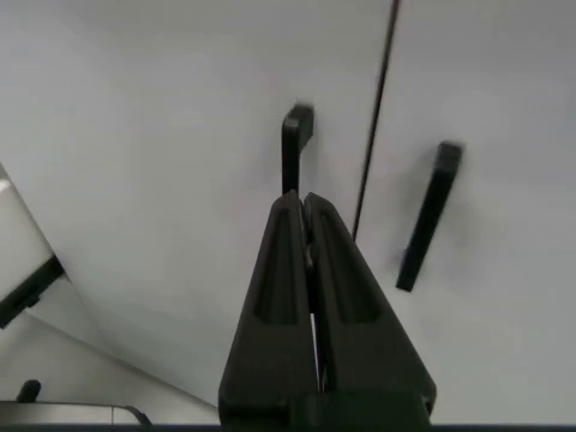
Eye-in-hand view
Q1. How far away from the viewer does the point at x=67, y=287 sit?
[A] 0.147 m [B] 0.556 m [C] 0.075 m [D] 0.286 m
A1. [B] 0.556 m

Q2. For this photo, is the point at x=214, y=354 or the point at x=383, y=264 closer to the camera?
[A] the point at x=214, y=354 [B] the point at x=383, y=264
A2. [B] the point at x=383, y=264

Q3. Quick check: how far is the point at x=495, y=334 from the point at x=383, y=264?
[A] 0.024 m [B] 0.086 m [C] 0.046 m [D] 0.013 m
A3. [B] 0.086 m

Q4. Depth order question: does the point at x=75, y=66 come after the point at x=366, y=180 going away from the camera?
[A] Yes [B] No
A4. [A] Yes

Q5. Compare the depth of the point at x=407, y=145 and the point at x=495, y=334; which is closer to the camera?
[A] the point at x=407, y=145 [B] the point at x=495, y=334
A5. [A] the point at x=407, y=145

Q6. dist the point at x=75, y=66 to the point at x=214, y=354?
[A] 0.604 m [B] 0.206 m [C] 0.353 m [D] 0.121 m
A6. [C] 0.353 m

Q7. Compute the norm of the vector from the point at x=407, y=145 to the point at x=366, y=180.
[A] 0.033 m [B] 0.020 m
A7. [A] 0.033 m

